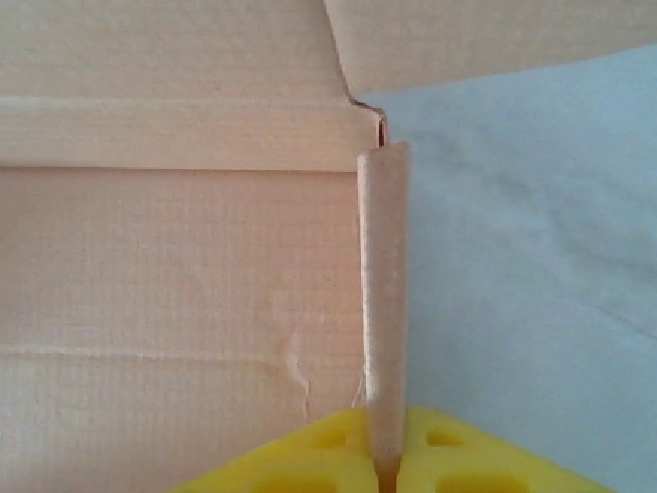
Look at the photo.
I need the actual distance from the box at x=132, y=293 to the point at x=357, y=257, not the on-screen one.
~2.0 in.
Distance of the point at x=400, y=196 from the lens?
~2.9 in.
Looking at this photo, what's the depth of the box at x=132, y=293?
~5.2 in.
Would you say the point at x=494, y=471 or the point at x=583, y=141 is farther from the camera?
The point at x=583, y=141.
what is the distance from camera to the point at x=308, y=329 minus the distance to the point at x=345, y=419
~1.4 in.
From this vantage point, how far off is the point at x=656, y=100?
~5.1 in.
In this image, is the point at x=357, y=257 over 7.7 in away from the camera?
No.
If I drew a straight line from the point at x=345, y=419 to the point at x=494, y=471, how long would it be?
~0.9 in.
